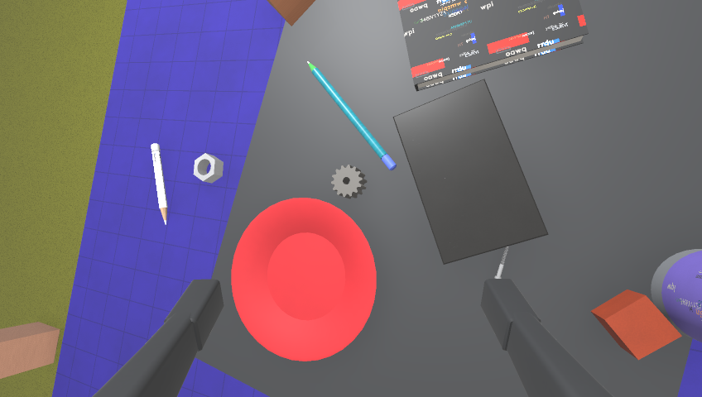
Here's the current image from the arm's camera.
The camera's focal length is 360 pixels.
Guess how far the bolt seen at (x=502, y=264) is from the lens. No need to be exact.

Estimated at 275 mm.

Seen from the camera, which is farther off, the plate seen at (x=304, y=279) or the box seen at (x=468, y=174)?

The farther one is the plate.

What depth would a depth sensor at the camera report for the nut seen at (x=204, y=165)? No need to be exact.

It's roughly 376 mm from the lens.

